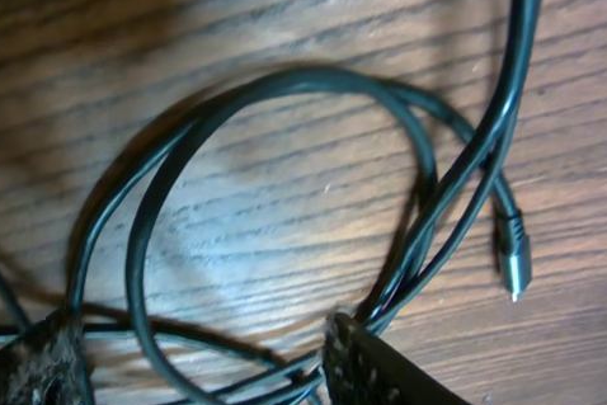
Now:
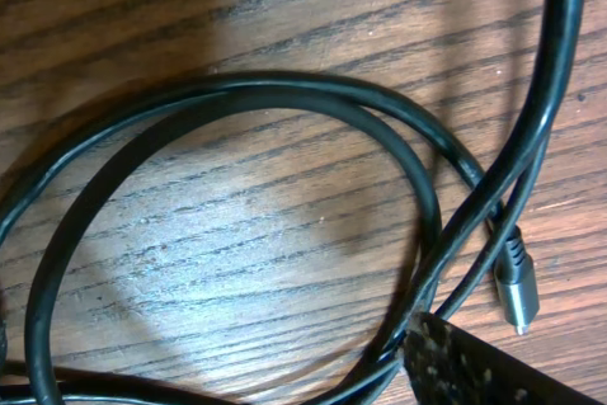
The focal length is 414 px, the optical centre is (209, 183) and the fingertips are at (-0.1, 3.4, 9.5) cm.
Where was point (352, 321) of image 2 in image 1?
[349, 280]
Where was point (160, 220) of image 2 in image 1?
[194, 184]
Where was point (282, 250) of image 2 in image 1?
[292, 214]
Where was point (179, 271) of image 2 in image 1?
[206, 229]
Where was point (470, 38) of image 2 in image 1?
[452, 40]
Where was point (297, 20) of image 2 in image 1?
[314, 23]
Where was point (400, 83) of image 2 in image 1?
[396, 74]
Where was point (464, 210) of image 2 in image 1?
[445, 181]
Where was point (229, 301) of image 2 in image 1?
[246, 257]
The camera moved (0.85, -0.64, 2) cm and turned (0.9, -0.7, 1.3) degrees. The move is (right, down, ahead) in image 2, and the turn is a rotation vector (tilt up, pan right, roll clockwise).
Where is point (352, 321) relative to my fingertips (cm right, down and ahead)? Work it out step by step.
Match in image 1: (349, 280)
Lens distortion: small
With the camera's turn undone = (349, 280) rotated by (-0.9, 0.7, -1.3) degrees = (357, 284)
Shift in y = 284 − 321 = -37 px
Pixels from centre = 284 − 183 = 101 px
Depth = (focal length × move down − pixels from centre × move ahead) ÷ shift = (414 × (-0.64) − 101 × 2) ÷ (-37) = (-264.96 − 202) ÷ (-37) = -466.96 ÷ (-37) = 12.6 cm
Right of the camera = (x − centre x) × depth ÷ focal length = (352 − 209) × 12.6 ÷ 414 = 4.4 cm
Down from the camera = (y − centre y) × depth ÷ focal length = (321 − 183) × 12.6 ÷ 414 = 4.2 cm
Offset = (right, down, depth) − fingertips = (4.4, 4.2, 12.6) − (-0.1, 3.4, 9.5) = (4.5, 0.8, 3.1) cm
Between the fingers? no
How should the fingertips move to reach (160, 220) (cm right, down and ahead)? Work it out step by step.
Match in image 1: (194, 184)
Lens distortion: small
With the camera's turn undone = (194, 184) rotated by (-0.9, 0.7, -1.3) degrees = (199, 191)
Shift in x = 199 − 160 = 39 px
Pixels from centre = 199 − 209 = -10 px
Depth = (focal length × move right − pixels from centre × move ahead) ÷ shift = (414 × 0.85 − (-10) × 2) ÷ 39 = (351.9 − (-20)) ÷ 39 = 371.9 ÷ 39 = 9.5 cm
Right of the camera = (x − centre x) × depth ÷ focal length = (160 − 209) × 9.5 ÷ 414 = -1.1 cm
Down from the camera = (y − centre y) × depth ÷ focal length = (220 − 183) × 9.5 ÷ 414 = 0.8 cm
Offset = (right, down, depth) − fingertips = (-1.1, 0.8, 9.5) − (-0.1, 3.4, 9.5) = (-1.0, -2.6, 0.0) cm
Between the fingers? no
